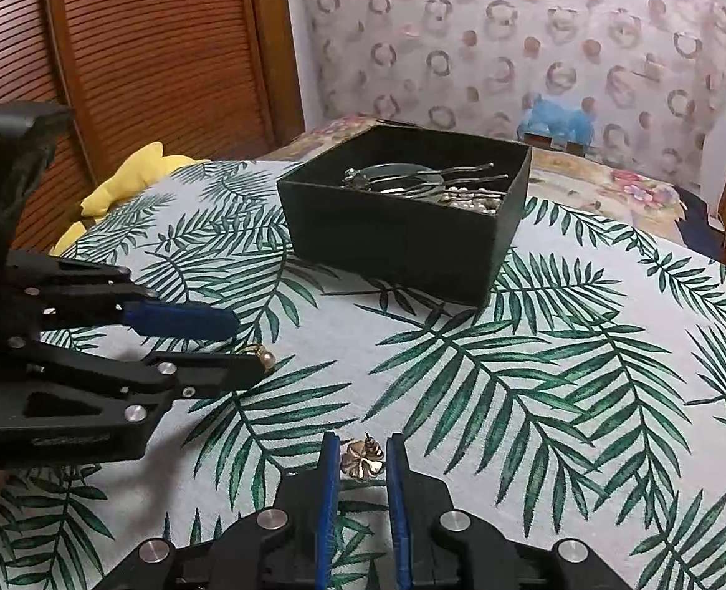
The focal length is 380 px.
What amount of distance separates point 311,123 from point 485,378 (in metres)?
2.498

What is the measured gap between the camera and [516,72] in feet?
5.283

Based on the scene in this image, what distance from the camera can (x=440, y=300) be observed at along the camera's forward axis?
0.209m

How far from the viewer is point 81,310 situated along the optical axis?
140mm

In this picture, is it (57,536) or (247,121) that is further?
(247,121)

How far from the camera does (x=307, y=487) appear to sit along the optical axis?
89 mm

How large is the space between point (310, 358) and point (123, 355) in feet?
0.403

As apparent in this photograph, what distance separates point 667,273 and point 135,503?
0.352 m

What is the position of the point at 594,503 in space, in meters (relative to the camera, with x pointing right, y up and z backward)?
(0.091, -0.077, -0.113)

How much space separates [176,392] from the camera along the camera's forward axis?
0.130 meters

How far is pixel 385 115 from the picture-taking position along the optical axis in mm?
2094

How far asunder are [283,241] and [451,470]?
199 millimetres

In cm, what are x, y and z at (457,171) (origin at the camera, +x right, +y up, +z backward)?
(7.1, 9.6, -28.1)

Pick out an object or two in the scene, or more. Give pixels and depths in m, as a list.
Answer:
- flower earring (362,459): 0.121 m

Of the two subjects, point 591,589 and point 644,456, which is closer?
point 591,589

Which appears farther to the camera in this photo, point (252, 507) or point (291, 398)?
point (291, 398)

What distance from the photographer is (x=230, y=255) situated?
269 mm

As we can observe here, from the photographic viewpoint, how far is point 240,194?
1.166 ft
